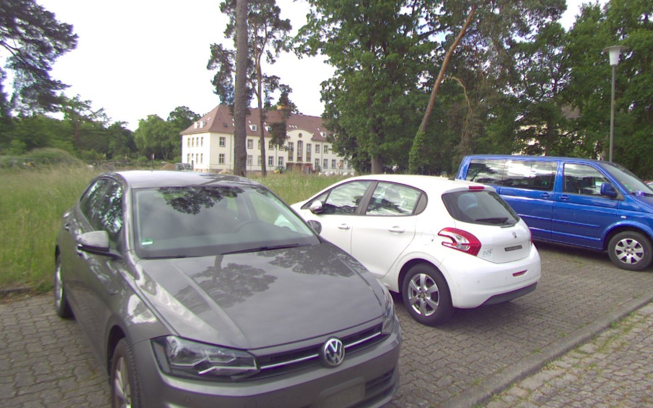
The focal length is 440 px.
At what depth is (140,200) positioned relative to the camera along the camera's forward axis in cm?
318

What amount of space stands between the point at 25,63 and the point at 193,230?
43.7 meters

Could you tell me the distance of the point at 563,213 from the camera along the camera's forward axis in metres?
8.41

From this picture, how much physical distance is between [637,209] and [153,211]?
7733 mm

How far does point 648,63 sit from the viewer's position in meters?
49.0

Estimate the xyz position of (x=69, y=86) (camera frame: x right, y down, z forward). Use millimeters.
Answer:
(-23447, -10404, 40836)

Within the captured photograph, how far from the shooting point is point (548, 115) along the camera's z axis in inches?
1724

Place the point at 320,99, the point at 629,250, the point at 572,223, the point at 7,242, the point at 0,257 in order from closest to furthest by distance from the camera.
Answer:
the point at 0,257
the point at 7,242
the point at 629,250
the point at 572,223
the point at 320,99

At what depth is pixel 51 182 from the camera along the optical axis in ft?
32.2

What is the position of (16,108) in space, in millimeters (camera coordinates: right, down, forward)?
(-26780, -8033, 39061)

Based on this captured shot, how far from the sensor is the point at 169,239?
487cm

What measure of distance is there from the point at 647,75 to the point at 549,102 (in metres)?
16.0

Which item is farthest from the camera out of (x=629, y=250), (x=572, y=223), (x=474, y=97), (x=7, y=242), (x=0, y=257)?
(x=474, y=97)

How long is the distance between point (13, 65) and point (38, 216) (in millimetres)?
41973

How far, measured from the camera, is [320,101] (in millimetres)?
66609

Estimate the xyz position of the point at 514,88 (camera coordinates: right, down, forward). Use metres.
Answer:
(19.80, -11.71, 44.92)

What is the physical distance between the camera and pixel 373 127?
4124 centimetres

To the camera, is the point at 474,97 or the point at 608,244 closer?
the point at 608,244

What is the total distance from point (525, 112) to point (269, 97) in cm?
2960

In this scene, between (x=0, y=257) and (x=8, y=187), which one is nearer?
(x=0, y=257)

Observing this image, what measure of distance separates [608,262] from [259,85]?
151ft

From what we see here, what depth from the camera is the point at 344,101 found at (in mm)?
41675

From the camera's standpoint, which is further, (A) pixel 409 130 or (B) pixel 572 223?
(A) pixel 409 130
